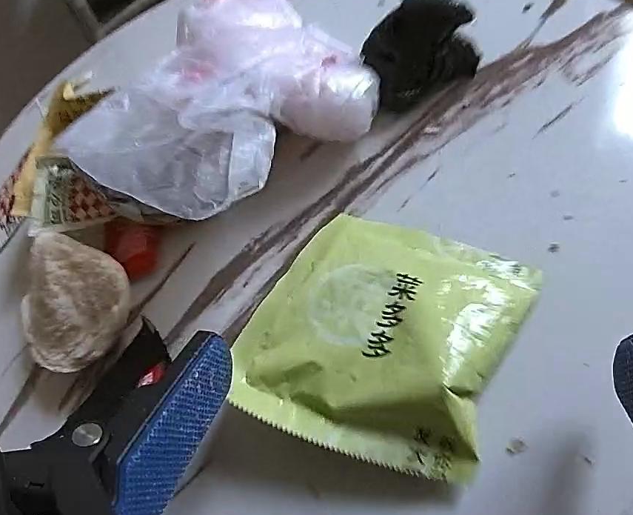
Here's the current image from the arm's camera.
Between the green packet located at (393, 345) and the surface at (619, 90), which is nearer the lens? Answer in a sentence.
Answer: From the camera's viewpoint, the closer of the surface at (619, 90) and the green packet located at (393, 345) is the green packet located at (393, 345).
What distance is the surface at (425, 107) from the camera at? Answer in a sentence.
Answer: The surface at (425, 107) has a depth from the camera of 18 centimetres.
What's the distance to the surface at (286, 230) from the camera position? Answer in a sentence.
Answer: In this image, the depth of the surface at (286, 230) is roughly 18 centimetres.
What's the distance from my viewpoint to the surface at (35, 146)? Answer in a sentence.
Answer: From where the picture was taken, the surface at (35, 146) is about 21 centimetres away.
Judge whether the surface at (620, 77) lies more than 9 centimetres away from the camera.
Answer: Yes.
